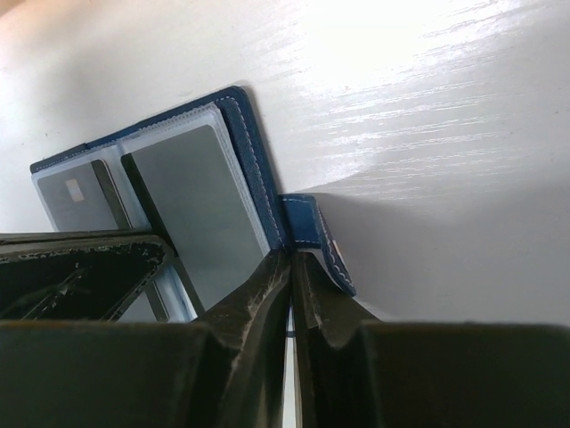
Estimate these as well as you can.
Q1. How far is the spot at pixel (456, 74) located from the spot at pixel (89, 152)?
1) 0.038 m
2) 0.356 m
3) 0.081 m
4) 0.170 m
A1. 4)

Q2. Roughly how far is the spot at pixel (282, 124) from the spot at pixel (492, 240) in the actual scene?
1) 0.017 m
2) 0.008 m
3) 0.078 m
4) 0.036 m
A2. 3)

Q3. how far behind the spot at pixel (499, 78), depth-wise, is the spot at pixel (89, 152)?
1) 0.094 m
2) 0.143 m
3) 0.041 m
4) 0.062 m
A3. 1)

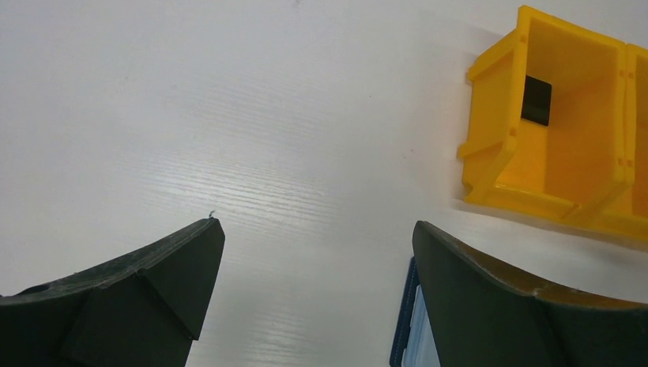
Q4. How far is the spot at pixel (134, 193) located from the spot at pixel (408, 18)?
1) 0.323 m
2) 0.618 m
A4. 1)

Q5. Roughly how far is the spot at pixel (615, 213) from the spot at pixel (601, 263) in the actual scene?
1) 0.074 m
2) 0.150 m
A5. 1)

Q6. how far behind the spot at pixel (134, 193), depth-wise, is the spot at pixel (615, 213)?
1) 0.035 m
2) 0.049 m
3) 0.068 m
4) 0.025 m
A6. 2)

